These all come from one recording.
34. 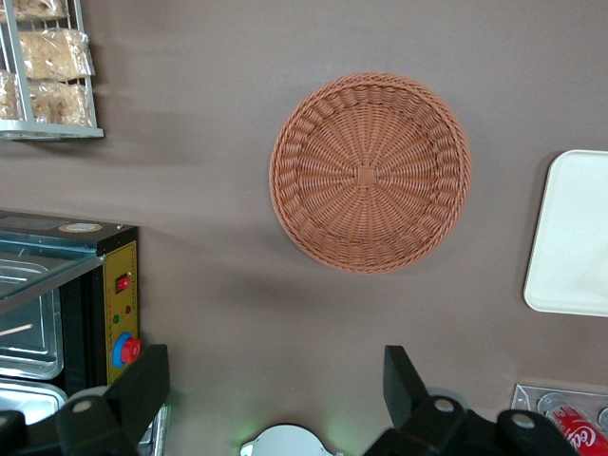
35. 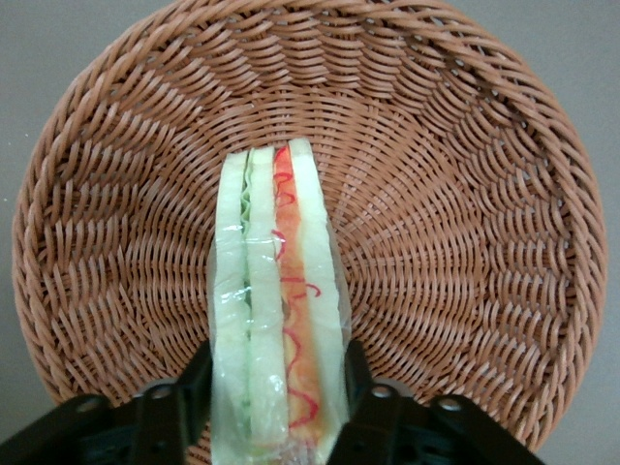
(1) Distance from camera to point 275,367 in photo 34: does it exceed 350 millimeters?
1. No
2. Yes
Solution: 2
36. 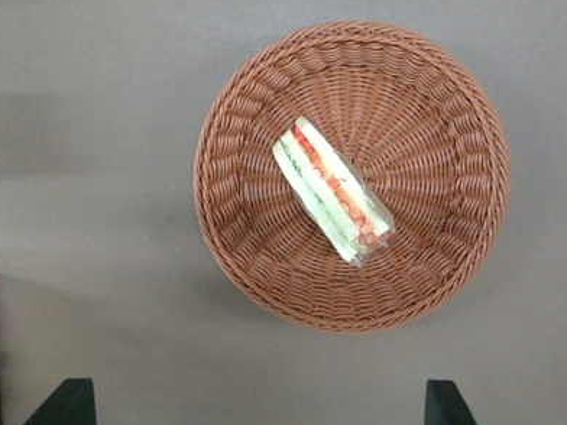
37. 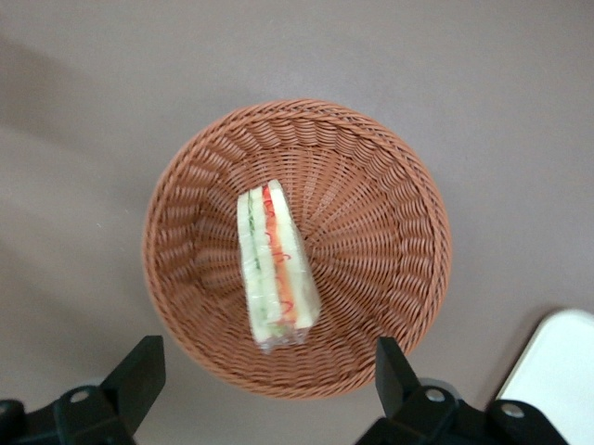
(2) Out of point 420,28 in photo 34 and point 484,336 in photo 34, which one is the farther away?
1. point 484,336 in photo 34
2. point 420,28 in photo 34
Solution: 1
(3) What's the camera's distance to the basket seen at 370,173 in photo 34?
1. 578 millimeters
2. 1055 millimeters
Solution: 1
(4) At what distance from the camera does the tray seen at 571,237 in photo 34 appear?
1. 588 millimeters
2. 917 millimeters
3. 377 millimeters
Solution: 1
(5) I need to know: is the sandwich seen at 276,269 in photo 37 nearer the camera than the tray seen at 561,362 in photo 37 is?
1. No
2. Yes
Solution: 2
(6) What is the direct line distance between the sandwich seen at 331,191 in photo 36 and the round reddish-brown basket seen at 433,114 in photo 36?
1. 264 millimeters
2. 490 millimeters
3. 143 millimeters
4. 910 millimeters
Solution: 3
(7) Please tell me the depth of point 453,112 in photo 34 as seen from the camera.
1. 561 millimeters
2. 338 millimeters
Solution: 1
